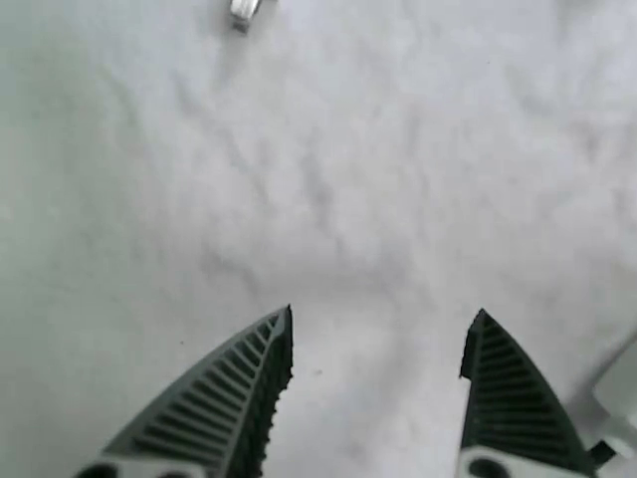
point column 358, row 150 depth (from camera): 13 centimetres
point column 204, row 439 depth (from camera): 8 centimetres
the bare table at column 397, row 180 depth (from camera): 13 centimetres
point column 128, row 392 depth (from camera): 15 centimetres
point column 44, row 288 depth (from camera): 15 centimetres
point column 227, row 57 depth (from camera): 13 centimetres
